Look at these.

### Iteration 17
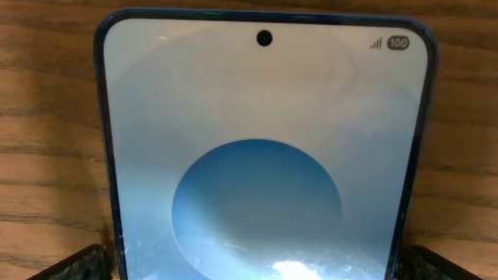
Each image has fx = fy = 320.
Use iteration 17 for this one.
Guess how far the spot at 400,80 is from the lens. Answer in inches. 2.8

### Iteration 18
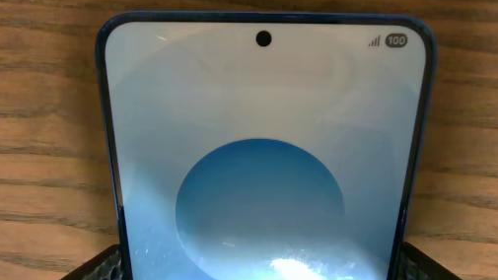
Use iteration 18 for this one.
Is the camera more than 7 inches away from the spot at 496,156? nope

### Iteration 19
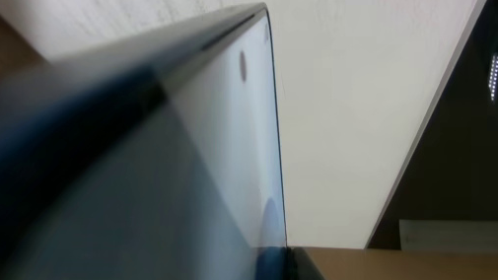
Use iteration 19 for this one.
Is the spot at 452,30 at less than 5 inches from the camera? nope

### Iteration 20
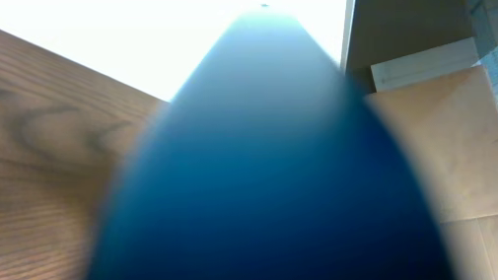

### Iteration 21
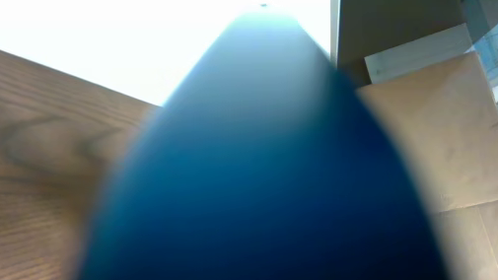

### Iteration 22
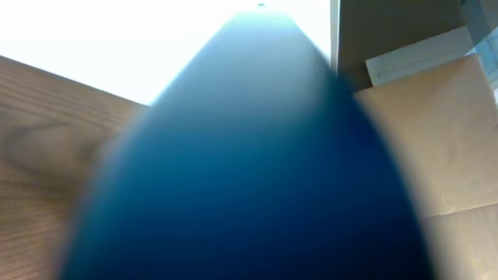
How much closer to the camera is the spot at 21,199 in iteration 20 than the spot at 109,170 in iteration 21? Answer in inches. 5.9
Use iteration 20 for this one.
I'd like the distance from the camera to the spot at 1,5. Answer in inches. 11.7
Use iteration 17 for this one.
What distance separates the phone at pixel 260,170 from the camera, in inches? 3.1
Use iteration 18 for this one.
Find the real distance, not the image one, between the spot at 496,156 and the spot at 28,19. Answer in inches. 4.9
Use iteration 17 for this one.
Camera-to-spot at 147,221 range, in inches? 3.3
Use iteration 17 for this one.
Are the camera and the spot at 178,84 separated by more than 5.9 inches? nope
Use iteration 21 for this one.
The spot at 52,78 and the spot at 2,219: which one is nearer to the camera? spot at 2,219
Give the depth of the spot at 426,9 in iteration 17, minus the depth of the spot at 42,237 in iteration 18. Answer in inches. -0.8
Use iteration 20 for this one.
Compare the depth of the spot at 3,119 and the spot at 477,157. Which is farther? spot at 477,157
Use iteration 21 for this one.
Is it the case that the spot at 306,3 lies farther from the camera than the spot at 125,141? nope
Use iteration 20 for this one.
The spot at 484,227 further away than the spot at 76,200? yep
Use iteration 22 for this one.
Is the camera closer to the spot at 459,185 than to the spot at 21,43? nope
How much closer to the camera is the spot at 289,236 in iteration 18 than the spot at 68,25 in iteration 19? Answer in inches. 7.2
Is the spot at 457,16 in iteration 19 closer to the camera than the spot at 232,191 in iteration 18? nope
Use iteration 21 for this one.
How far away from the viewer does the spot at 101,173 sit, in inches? 17.1
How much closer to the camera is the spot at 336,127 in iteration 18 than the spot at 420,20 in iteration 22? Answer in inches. 31.2
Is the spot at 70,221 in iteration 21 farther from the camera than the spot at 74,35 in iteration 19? yep
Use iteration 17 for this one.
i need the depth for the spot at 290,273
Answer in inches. 3.4
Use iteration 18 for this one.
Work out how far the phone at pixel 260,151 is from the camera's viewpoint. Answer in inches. 3.0
